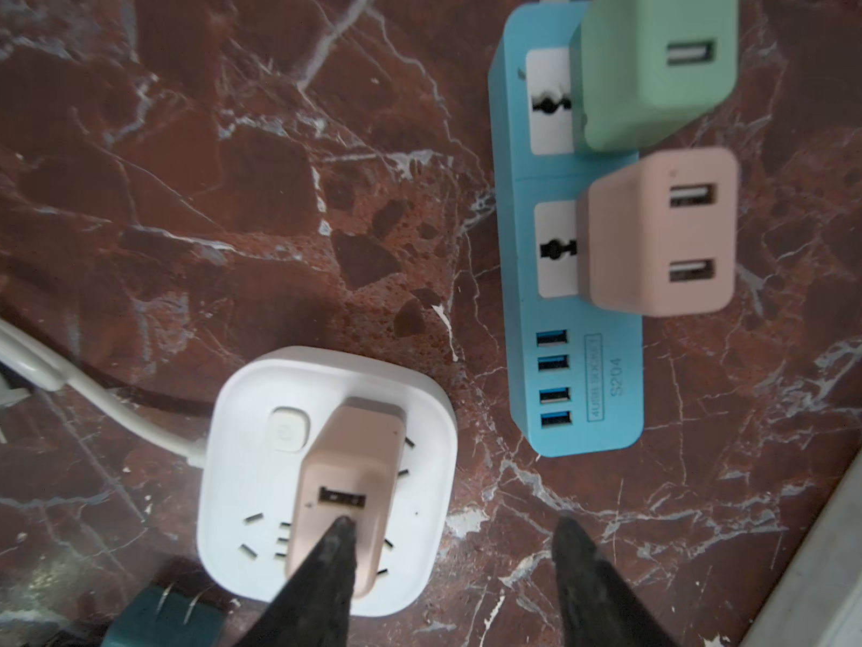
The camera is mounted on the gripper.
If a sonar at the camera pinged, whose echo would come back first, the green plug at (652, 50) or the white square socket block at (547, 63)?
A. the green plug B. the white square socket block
A
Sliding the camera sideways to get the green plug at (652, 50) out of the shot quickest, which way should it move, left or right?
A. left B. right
A
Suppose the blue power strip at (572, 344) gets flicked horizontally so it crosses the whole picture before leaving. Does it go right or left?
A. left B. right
A
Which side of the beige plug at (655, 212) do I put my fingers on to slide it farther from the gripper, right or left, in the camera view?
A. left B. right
A
